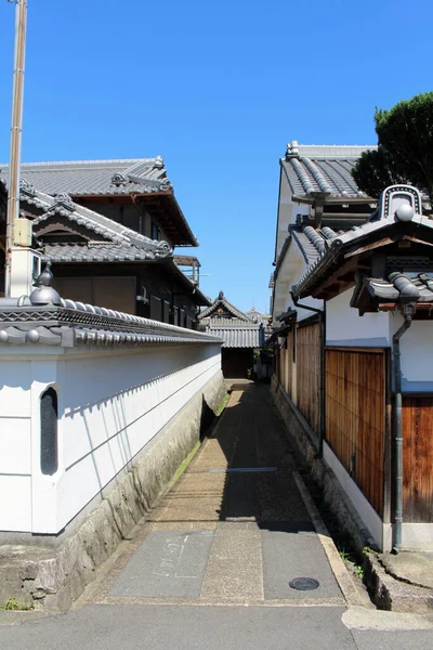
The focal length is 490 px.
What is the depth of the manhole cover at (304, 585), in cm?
584.8
